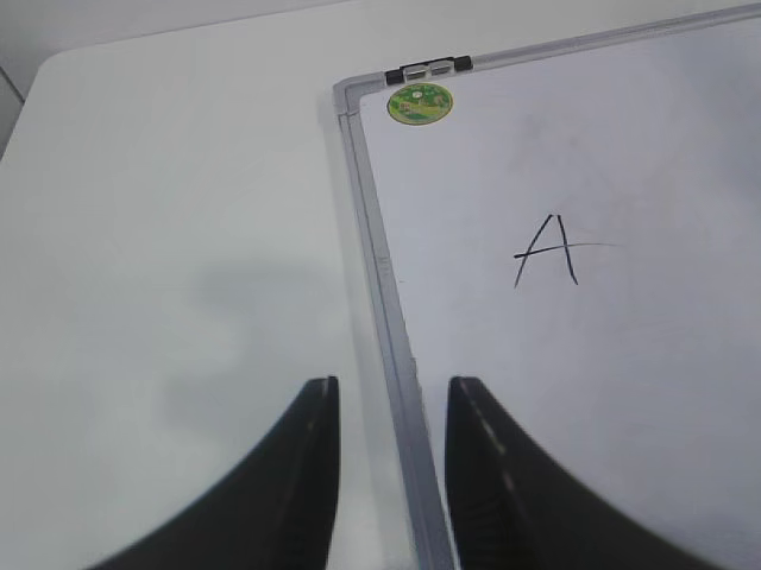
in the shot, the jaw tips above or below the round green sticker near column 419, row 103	below
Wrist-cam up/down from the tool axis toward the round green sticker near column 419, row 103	up
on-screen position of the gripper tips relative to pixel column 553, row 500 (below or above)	above
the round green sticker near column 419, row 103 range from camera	0.493 m
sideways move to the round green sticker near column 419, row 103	0.027 m right
